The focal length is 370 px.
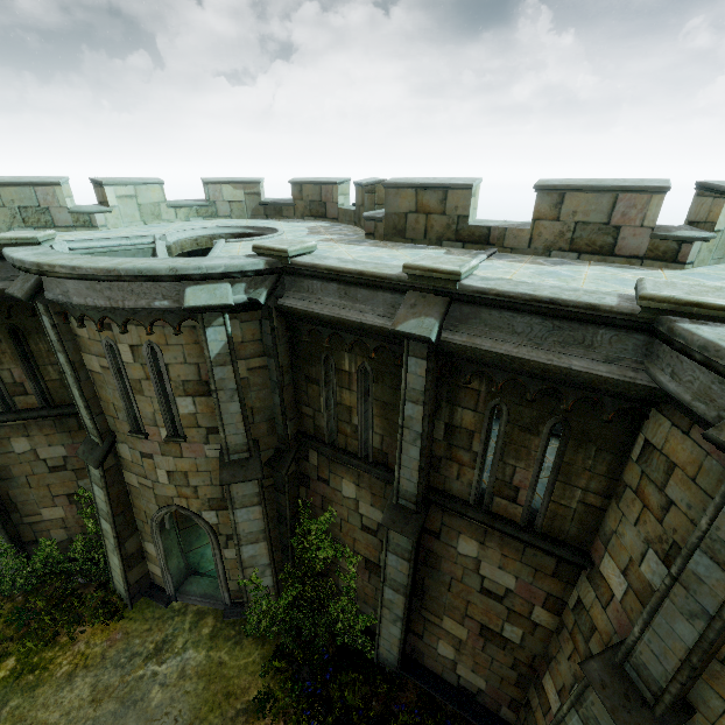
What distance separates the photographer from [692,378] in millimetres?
4158

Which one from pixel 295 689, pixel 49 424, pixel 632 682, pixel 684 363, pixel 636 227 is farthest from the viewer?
pixel 49 424

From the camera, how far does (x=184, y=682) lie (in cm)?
984

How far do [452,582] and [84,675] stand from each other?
1011 centimetres

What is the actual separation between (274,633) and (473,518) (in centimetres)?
748

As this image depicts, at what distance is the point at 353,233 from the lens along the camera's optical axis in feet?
38.0

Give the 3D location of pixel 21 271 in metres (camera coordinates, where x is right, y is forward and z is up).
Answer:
(-7.13, 7.86, 1.92)

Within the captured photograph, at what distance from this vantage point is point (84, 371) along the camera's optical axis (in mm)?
8935

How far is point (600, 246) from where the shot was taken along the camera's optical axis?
7.70 m

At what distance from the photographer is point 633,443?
18.0 feet

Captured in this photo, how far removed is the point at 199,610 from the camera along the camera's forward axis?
1154 cm

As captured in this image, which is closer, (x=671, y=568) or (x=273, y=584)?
(x=671, y=568)

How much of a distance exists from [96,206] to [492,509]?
14663 millimetres

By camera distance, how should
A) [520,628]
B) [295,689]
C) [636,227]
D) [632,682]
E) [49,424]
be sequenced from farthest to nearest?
[49,424], [295,689], [520,628], [636,227], [632,682]

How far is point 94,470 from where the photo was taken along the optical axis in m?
9.94

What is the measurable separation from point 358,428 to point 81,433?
885 centimetres

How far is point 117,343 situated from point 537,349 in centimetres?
834

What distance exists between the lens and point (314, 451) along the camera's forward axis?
381 inches

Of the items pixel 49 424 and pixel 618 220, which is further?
pixel 49 424

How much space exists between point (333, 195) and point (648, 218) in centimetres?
999

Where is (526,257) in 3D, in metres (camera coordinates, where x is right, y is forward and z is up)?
(3.66, 8.32, 2.36)

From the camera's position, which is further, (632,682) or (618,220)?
(618,220)

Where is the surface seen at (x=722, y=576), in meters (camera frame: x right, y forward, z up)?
(3.77, 3.88, -2.24)
